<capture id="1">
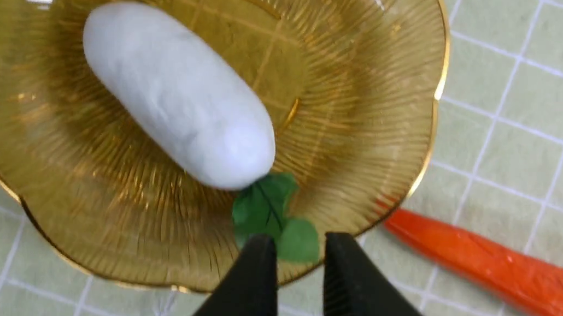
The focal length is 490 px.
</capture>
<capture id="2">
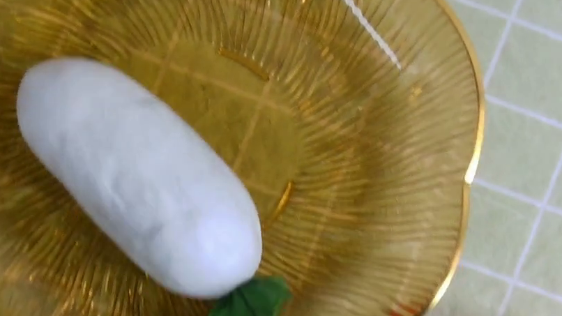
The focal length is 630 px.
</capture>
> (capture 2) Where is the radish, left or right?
Left.
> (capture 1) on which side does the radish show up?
Left.
